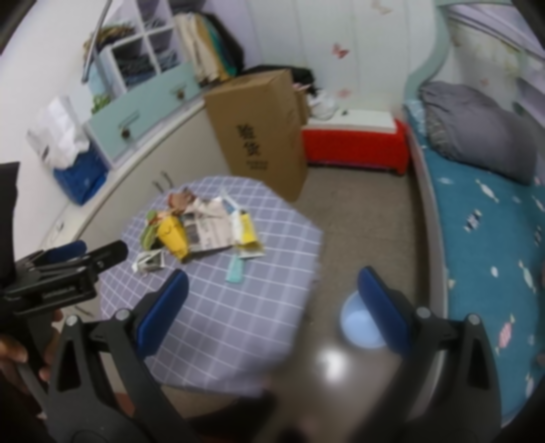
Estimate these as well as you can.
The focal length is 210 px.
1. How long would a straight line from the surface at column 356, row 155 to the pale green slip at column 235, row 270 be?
131.6 centimeters
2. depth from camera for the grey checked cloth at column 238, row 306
33.8 centimeters
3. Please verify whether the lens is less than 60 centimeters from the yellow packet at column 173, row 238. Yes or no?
yes
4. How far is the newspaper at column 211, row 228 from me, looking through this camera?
44.1 centimeters
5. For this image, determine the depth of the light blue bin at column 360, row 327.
79.9 centimeters
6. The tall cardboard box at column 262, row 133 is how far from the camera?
113.2 centimeters
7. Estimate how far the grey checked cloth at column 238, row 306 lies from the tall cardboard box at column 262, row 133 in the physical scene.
99.7 centimeters
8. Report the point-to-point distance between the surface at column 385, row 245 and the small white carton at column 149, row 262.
114.0 centimeters
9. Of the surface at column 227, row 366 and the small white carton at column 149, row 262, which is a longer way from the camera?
the small white carton at column 149, row 262
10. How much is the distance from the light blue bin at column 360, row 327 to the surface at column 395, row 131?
122.1 centimeters
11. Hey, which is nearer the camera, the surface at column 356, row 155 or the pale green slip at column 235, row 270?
the pale green slip at column 235, row 270
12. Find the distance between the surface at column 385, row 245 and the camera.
107.9 centimeters
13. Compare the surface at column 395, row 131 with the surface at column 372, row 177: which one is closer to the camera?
the surface at column 395, row 131
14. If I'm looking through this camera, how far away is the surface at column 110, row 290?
40.8 centimeters
